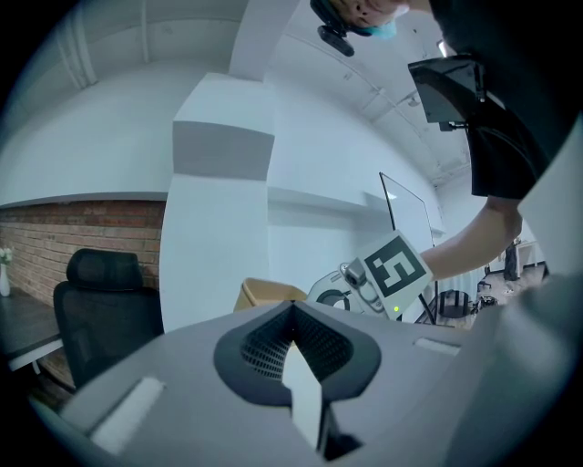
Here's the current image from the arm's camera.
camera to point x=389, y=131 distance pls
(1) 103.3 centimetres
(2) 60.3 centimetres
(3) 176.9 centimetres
3

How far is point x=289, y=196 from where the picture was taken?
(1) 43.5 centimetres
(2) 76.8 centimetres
2

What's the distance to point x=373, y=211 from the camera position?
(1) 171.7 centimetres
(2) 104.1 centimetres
2

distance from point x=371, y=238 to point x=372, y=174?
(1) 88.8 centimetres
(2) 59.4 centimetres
2

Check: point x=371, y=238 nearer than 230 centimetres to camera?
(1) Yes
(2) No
1

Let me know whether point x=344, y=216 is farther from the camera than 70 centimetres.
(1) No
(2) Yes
2

